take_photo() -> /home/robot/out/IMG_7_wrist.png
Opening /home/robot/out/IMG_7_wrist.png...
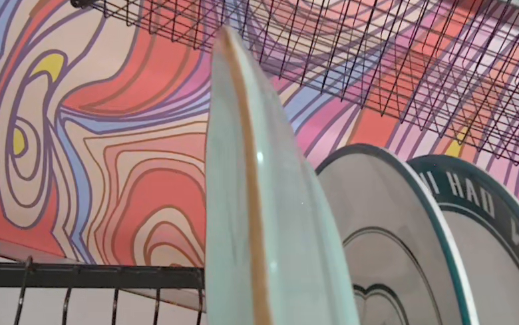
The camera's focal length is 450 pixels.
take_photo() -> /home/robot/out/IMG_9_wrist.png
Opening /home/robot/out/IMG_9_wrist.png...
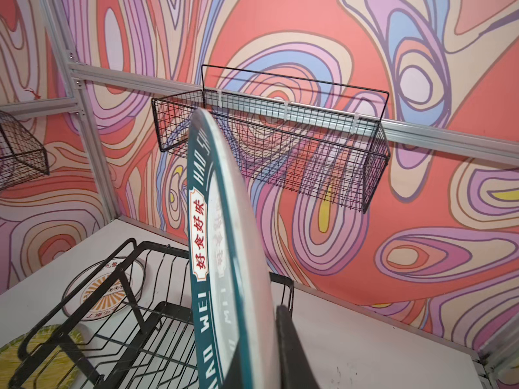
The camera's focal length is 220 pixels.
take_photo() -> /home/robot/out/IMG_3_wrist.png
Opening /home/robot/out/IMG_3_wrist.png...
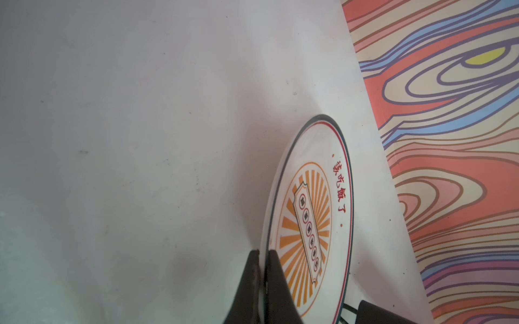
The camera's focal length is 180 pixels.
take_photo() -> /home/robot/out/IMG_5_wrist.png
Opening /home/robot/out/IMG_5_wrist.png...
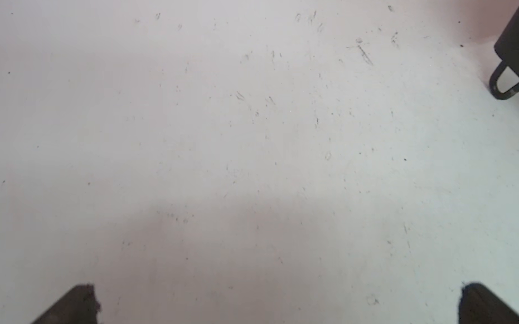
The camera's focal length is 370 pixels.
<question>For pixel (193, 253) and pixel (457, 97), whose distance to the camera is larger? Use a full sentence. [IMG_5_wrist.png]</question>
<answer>Measured from the camera, the farther of pixel (193, 253) and pixel (457, 97) is pixel (457, 97).</answer>
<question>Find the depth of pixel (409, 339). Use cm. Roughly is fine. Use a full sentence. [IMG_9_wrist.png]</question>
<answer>Pixel (409, 339) sits 53cm from the camera.</answer>
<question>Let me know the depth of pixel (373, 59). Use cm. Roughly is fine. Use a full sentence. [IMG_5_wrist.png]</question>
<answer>The depth at pixel (373, 59) is 23cm.</answer>
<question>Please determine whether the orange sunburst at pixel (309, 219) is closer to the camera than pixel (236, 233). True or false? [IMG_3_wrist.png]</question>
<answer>false</answer>
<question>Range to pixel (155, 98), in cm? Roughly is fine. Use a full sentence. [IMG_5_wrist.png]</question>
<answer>The distance between the lens and pixel (155, 98) is 21cm.</answer>
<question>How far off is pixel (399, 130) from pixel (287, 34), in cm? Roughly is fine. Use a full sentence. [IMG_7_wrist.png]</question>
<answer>distance from pixel (287, 34) to pixel (399, 130) is roughly 15cm</answer>
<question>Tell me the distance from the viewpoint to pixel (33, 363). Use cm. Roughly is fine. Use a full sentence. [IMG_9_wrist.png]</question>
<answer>From the lens, pixel (33, 363) is about 24cm away.</answer>
